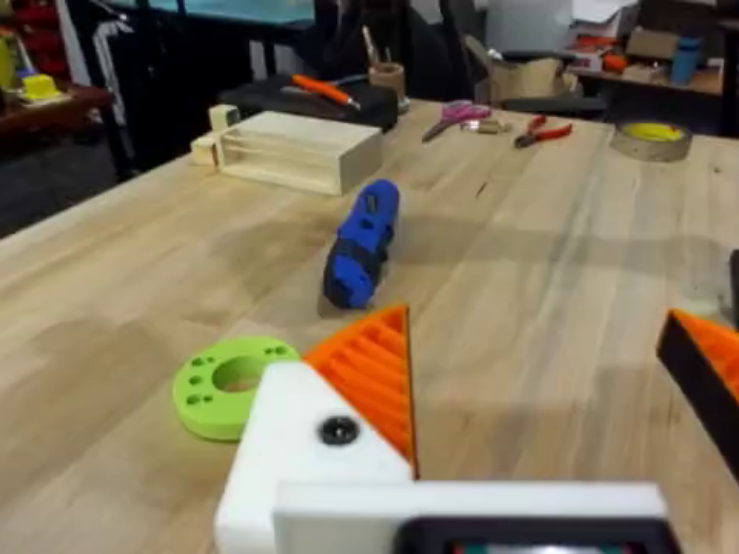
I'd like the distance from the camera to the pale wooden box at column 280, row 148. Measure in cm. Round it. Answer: 71 centimeters
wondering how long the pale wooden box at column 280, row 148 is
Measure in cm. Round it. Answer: 21 centimeters
